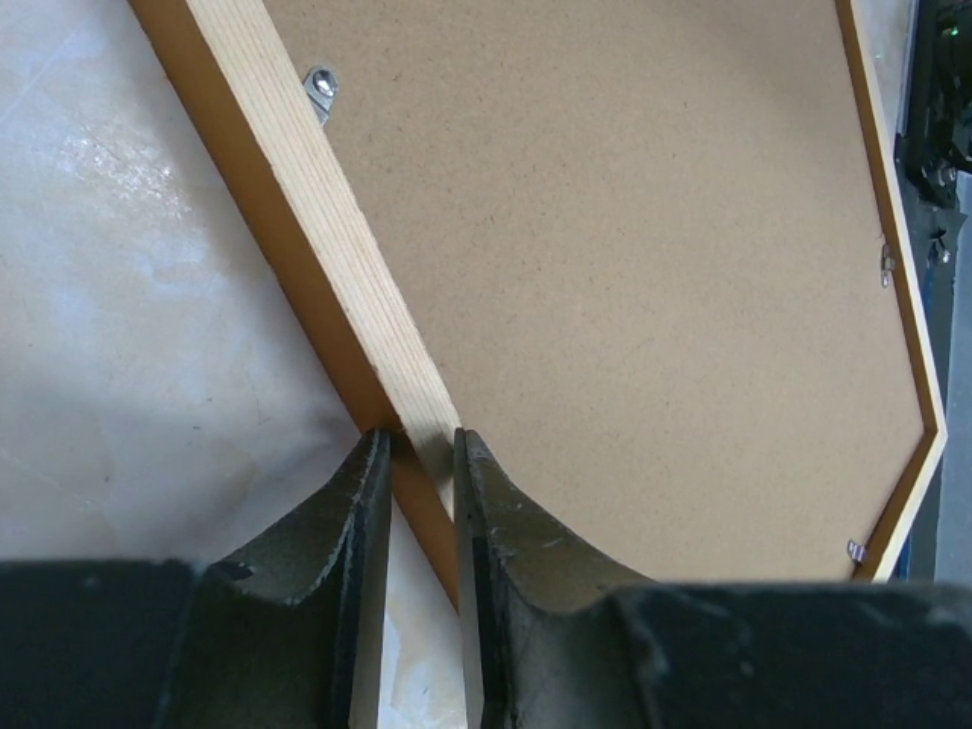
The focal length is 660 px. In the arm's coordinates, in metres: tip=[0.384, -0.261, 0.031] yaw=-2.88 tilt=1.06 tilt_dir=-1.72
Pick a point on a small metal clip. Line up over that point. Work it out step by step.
Small metal clip: pixel (319, 79)
Going straight down, the gripper lands at: (422, 449)
Gap right in the image: about -0.025 m
Gap up in the image: about 0.080 m
Image right, in the arm's axes = (cos(yaw), sin(yaw)) = (cos(-2.88), sin(-2.88)) = (-0.966, -0.259)
Image up, in the arm's axes = (-sin(yaw), cos(yaw)) = (0.259, -0.966)
Move = gap right * image right + gap up * image up = -0.025 * (-0.966, -0.259) + 0.080 * (0.259, -0.966) = (0.045, -0.071) m
Target = tip + move = (0.384, -0.261) + (0.045, -0.071) = (0.429, -0.332) m
Length of the move = sqrt(0.045^2 + (-0.071)^2) = 0.084 m
Already lined up (within 0.02 m)? 0.084 >= 0.02, so no
